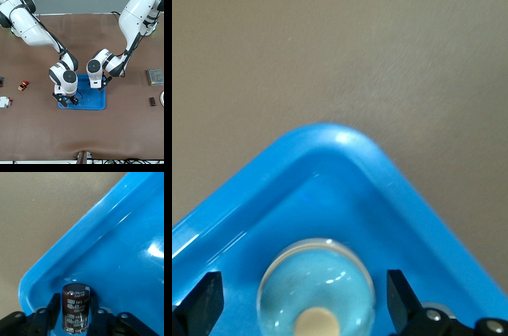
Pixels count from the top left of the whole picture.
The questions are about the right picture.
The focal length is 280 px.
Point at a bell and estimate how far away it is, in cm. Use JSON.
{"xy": [316, 295], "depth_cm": 12.6}
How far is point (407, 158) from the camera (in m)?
0.171
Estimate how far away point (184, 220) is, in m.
0.134
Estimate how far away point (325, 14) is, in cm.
17.3
